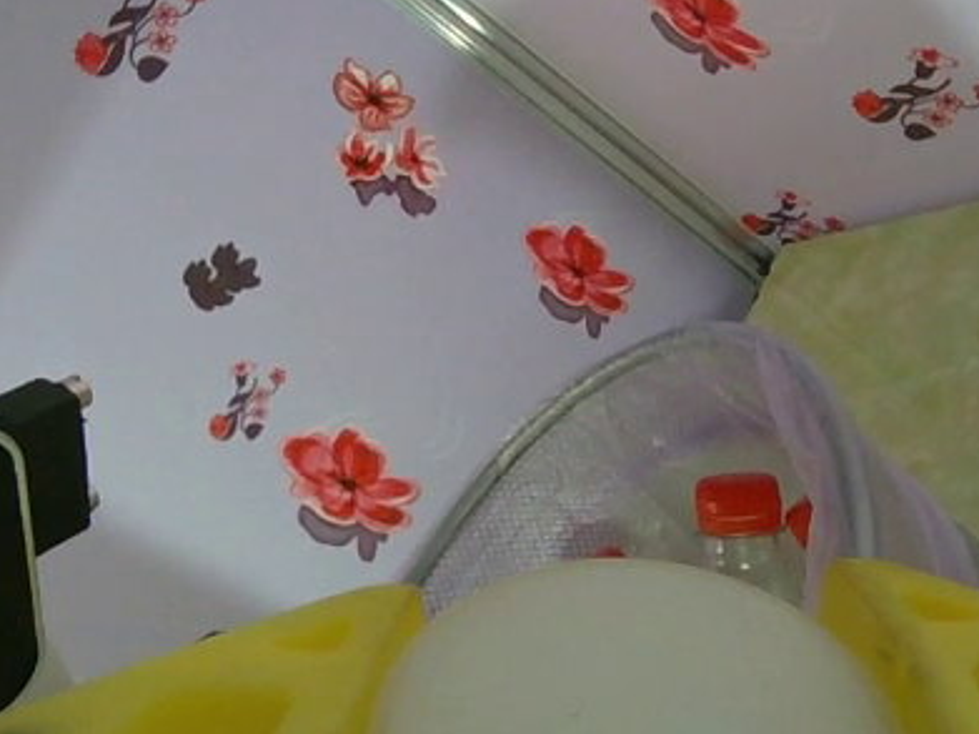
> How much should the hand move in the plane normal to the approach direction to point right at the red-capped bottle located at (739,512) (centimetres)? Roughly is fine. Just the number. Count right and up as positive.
[5, -16]
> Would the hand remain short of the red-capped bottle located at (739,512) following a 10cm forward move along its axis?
yes
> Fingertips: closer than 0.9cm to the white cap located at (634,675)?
no
